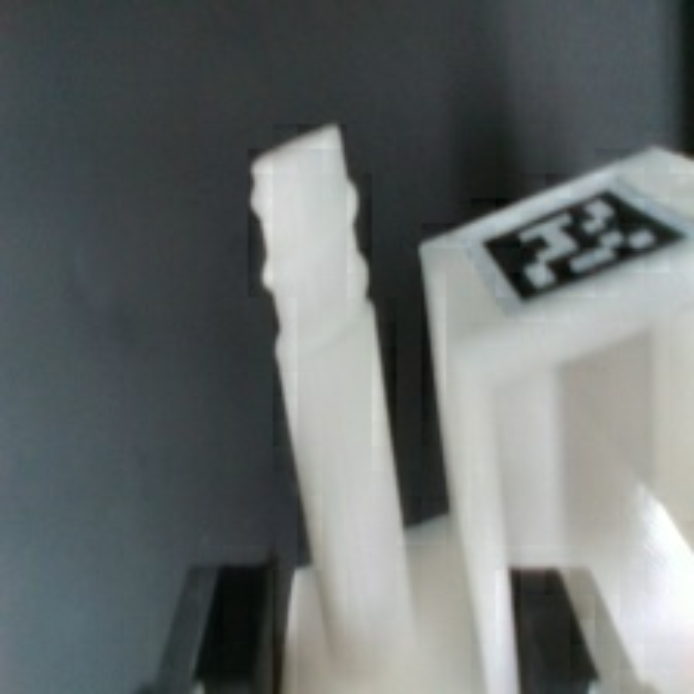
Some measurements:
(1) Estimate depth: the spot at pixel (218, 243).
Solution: 14.0 cm
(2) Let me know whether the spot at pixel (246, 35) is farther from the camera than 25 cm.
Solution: No
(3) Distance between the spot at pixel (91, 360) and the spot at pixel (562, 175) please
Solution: 13.9 cm
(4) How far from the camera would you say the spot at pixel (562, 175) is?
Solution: 13.5 cm
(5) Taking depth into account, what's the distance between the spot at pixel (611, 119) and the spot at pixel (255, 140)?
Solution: 9.7 cm
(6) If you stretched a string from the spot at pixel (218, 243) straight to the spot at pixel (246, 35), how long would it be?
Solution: 3.3 cm
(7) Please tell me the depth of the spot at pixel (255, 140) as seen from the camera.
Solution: 13.6 cm
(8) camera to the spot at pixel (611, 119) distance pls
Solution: 13.2 cm
